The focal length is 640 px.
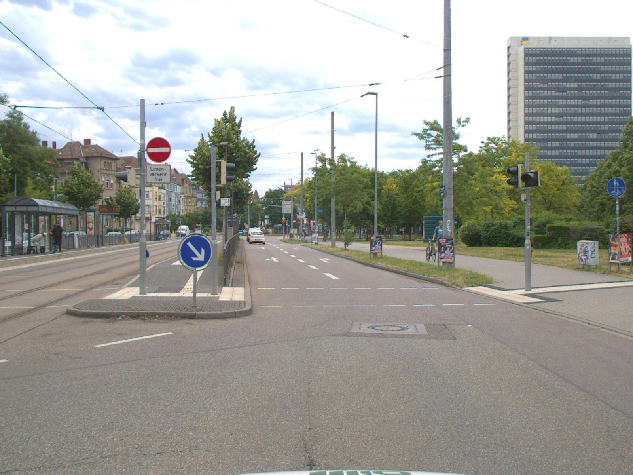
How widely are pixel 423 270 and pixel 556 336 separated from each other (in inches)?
540

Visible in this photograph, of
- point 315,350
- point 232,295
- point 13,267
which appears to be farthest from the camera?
point 13,267

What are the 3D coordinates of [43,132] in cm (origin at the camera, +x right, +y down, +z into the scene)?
(-2243, -826, 5276)

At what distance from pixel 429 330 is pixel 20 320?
6.93 metres

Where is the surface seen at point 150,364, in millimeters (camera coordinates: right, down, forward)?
(-1936, 1413, 7509)

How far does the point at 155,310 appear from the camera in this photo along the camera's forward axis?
1143cm

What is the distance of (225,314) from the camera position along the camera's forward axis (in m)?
11.6

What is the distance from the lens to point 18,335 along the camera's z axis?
368 inches

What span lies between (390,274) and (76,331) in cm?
1522

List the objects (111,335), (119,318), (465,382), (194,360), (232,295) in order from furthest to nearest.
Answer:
(232,295) → (119,318) → (111,335) → (194,360) → (465,382)

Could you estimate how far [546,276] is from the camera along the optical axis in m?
19.6

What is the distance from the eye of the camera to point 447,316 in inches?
479

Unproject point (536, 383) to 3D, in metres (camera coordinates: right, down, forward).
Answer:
(2.33, 1.48, 6.75)

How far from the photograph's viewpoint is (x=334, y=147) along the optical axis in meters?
55.1

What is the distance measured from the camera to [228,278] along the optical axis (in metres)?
19.2

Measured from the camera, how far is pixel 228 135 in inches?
1122

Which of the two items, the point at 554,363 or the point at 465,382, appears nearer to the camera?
the point at 465,382

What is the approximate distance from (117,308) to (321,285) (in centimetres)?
795

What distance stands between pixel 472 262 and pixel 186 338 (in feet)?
63.5

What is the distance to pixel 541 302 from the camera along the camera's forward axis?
14.1 m

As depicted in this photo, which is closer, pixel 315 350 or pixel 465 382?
pixel 465 382

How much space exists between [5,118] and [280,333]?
44782mm

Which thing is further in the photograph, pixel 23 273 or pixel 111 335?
pixel 23 273
